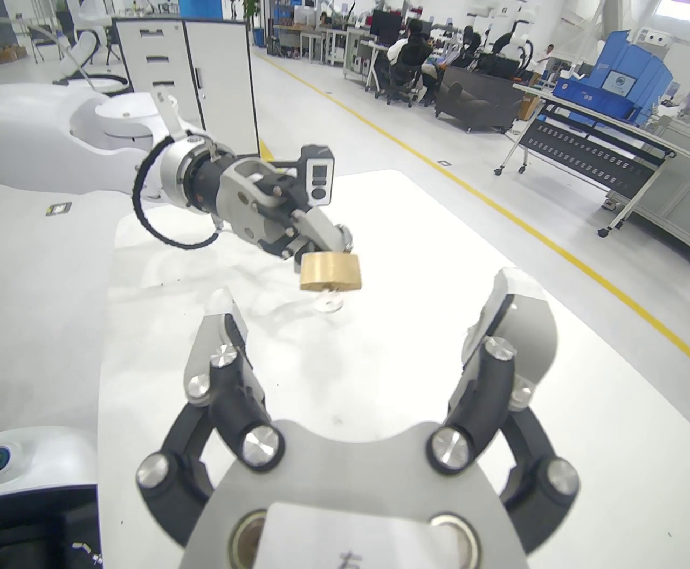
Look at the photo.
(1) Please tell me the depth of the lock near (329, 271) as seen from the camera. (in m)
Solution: 0.197 m
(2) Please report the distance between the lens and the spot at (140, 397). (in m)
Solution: 0.246 m
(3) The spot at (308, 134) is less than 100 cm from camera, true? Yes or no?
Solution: no
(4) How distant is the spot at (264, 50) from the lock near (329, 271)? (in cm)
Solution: 765.6 cm
